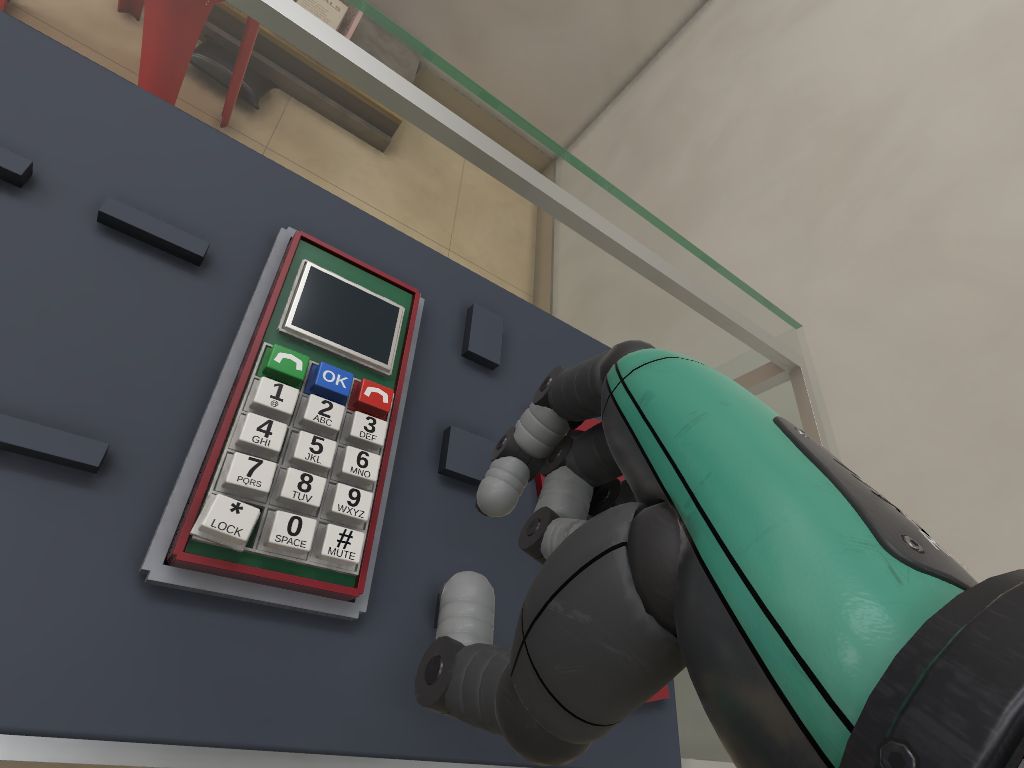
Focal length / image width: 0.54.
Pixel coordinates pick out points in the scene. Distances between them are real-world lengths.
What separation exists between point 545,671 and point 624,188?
1729 mm

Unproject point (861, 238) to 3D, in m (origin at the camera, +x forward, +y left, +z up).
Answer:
(0.976, -0.598, 0.249)

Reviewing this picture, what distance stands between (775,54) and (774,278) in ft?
2.090

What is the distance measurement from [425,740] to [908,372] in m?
0.885

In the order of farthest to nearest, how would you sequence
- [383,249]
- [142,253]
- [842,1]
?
[842,1] → [383,249] → [142,253]

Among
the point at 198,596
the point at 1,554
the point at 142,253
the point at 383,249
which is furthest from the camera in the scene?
the point at 383,249

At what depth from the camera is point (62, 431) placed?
6.76 inches

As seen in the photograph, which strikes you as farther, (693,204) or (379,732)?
(693,204)

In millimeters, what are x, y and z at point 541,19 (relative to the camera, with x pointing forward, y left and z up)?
(1761, -91, 1125)

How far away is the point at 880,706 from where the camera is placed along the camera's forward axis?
0.060 metres

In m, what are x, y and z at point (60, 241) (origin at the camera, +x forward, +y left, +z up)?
(0.201, 0.159, 0.050)

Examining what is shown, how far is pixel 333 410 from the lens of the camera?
0.706ft

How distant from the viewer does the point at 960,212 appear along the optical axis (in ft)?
2.807

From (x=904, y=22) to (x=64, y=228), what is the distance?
1397mm

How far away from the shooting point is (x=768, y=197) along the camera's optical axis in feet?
3.906

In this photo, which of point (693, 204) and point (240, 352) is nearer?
point (240, 352)

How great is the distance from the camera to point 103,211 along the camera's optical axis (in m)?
0.207

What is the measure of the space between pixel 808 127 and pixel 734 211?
207 millimetres

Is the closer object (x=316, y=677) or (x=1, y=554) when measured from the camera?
(x=1, y=554)

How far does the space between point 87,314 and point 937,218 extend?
108.0cm

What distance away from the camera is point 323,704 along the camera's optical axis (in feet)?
0.622

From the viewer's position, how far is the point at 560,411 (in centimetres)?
17.7

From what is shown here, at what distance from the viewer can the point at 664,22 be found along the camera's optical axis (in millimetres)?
1749
